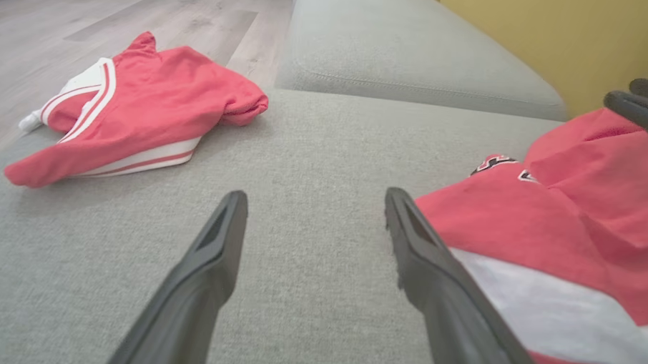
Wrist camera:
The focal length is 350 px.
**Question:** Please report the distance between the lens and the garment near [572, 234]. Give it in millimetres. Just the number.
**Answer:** 182

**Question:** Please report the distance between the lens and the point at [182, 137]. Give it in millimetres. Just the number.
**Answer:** 273

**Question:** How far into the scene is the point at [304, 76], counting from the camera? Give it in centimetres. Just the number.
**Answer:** 61.6

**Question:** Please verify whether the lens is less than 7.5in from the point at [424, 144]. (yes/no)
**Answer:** No.

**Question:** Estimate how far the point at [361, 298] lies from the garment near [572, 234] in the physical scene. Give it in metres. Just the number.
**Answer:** 0.117

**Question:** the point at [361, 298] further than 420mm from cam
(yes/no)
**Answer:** No.

